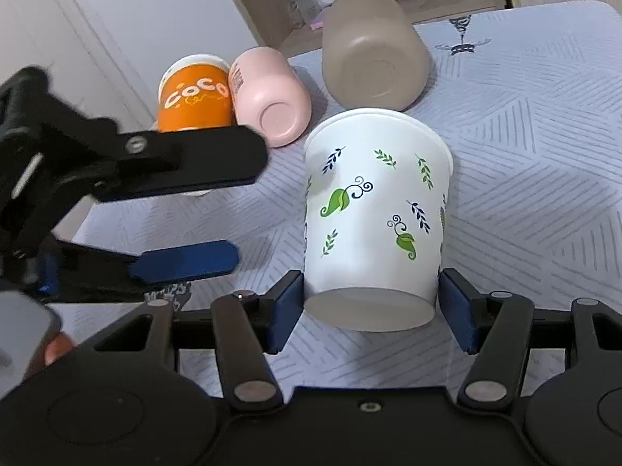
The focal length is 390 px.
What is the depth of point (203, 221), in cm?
28.2
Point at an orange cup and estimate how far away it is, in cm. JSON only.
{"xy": [194, 98], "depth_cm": 30.7}
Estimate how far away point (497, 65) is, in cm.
28.4
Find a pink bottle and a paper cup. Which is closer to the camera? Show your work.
Pink bottle: at (270, 98), depth ~ 27.4 cm
Paper cup: at (378, 169), depth ~ 14.5 cm
Comparison: 14.5 < 27.4
Closer to the camera: paper cup
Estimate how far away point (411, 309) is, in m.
0.128
